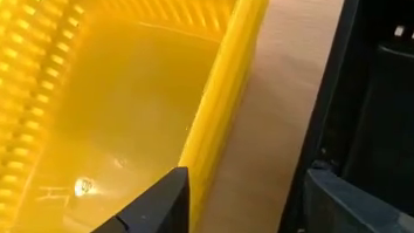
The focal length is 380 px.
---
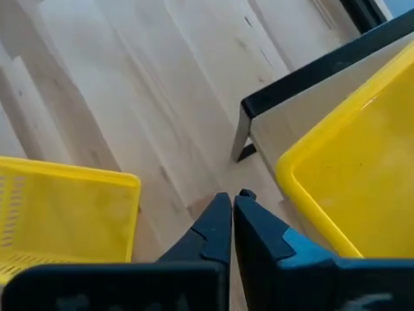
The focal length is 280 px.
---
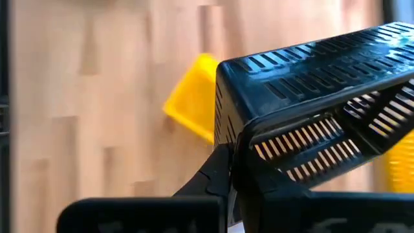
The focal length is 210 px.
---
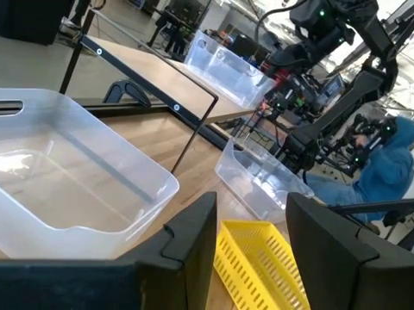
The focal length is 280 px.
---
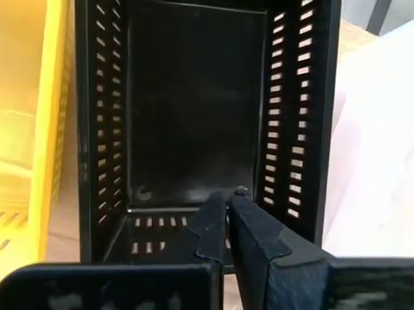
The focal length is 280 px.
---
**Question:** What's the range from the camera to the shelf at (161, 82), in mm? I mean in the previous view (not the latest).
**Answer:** 388 millimetres

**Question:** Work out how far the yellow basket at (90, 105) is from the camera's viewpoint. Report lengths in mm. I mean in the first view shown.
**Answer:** 201 millimetres

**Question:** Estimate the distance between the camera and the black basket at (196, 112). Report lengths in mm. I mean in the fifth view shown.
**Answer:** 176 millimetres

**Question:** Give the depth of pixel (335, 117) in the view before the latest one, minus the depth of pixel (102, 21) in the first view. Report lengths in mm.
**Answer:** 430 millimetres

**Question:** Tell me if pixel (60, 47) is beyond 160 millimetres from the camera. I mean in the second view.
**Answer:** yes

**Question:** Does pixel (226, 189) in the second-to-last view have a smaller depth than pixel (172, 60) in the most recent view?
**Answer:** no

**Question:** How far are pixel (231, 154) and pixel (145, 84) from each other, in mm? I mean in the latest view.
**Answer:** 70 millimetres

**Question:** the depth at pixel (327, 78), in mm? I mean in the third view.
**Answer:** 98 millimetres

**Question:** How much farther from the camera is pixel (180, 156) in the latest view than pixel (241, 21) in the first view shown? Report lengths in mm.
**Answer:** 49 millimetres

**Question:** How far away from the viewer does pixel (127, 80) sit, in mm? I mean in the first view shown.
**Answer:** 199 millimetres

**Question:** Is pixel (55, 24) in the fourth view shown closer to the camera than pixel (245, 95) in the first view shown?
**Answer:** no

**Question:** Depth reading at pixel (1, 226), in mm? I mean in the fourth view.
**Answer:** 235 millimetres

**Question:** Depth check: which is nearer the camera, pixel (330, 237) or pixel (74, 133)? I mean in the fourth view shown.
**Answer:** pixel (330, 237)

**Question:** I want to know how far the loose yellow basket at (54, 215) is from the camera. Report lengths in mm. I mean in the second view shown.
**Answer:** 309 millimetres

